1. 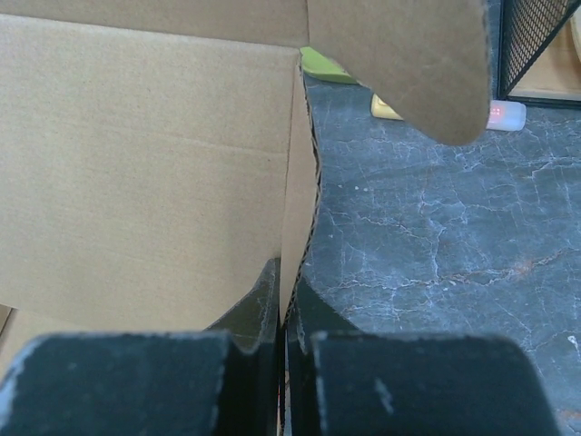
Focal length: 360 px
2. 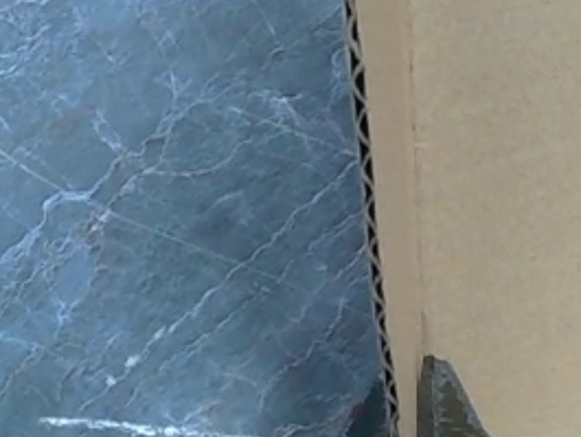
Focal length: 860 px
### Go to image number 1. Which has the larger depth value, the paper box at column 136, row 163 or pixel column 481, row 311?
Pixel column 481, row 311

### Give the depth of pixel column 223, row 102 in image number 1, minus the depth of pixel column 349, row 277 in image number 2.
-100 millimeters

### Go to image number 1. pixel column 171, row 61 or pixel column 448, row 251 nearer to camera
Pixel column 171, row 61

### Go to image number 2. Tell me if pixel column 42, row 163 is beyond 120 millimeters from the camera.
Yes

